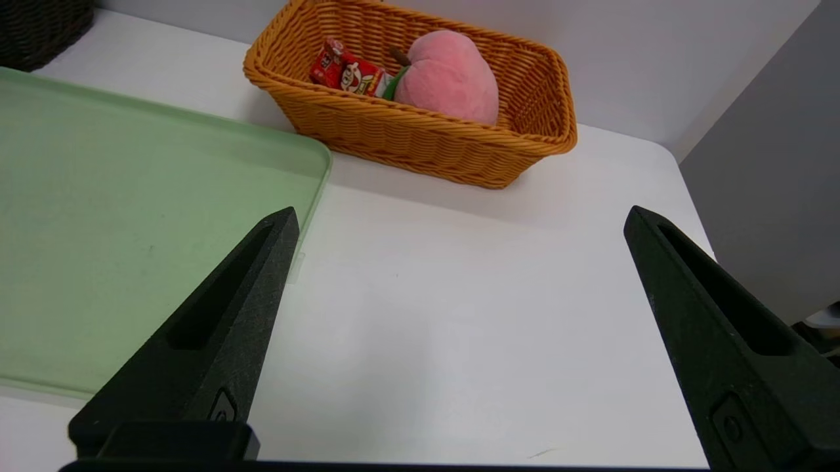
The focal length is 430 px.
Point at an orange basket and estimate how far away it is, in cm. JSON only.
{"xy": [392, 133], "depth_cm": 37.8}
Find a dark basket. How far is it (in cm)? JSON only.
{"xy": [42, 23], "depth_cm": 41.1}
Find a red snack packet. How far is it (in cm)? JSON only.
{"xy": [345, 73], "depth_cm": 42.5}
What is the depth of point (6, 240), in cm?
30.2
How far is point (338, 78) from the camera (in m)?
0.432
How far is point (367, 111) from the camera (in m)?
0.343
